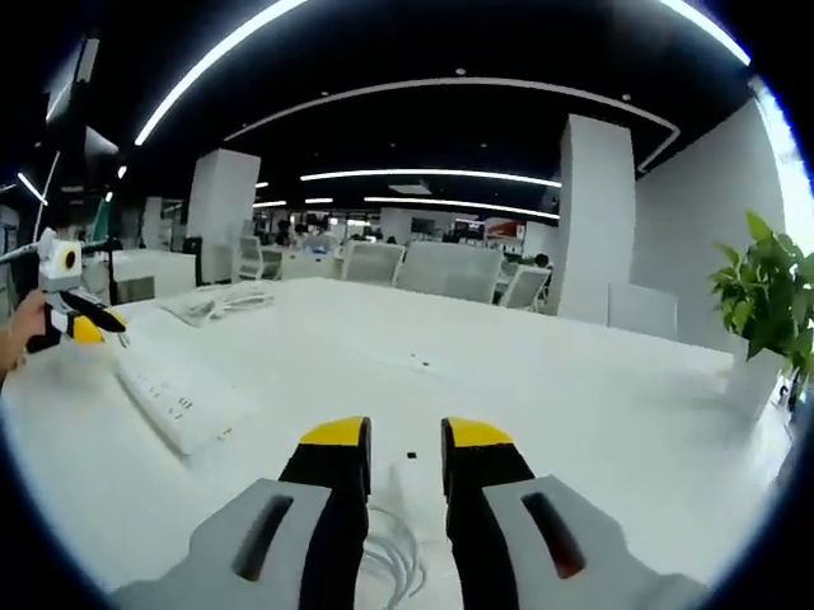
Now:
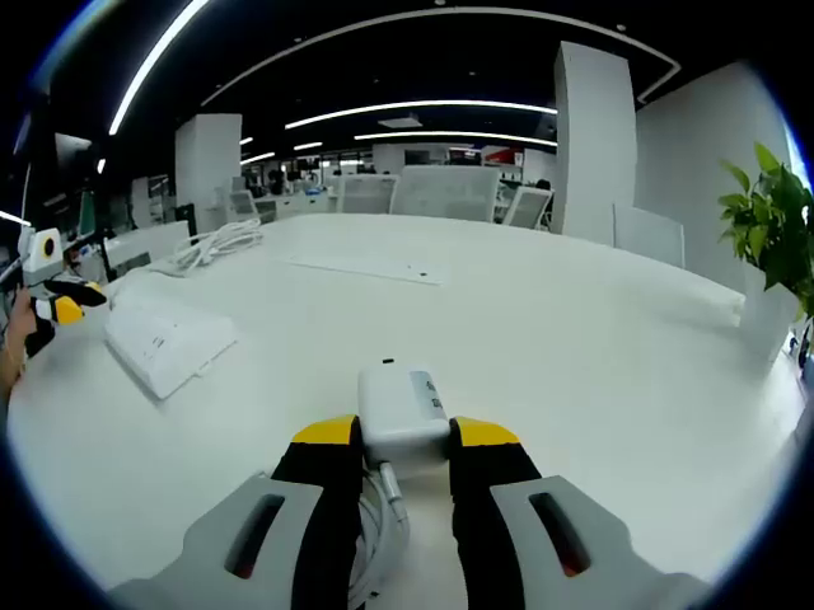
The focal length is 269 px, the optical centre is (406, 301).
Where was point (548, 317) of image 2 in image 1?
[536, 408]
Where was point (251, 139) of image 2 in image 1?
[266, 184]
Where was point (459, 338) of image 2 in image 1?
hidden
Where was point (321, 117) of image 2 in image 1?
[335, 174]
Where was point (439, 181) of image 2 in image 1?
[443, 256]
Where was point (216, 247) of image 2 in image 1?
[229, 302]
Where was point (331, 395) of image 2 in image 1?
hidden
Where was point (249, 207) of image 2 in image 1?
[256, 254]
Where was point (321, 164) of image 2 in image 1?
[329, 221]
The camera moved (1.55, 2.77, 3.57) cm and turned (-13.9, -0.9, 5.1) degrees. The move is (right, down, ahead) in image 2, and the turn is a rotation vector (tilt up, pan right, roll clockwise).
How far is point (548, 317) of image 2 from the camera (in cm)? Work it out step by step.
Match in image 1: (536, 408)
Lens distortion: too large to triangulate
Depth by eye ≈ 25.5 cm
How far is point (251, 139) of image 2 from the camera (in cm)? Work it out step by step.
Match in image 1: (266, 184)
Lens distortion: too large to triangulate
Depth by eye ≈ 399.1 cm
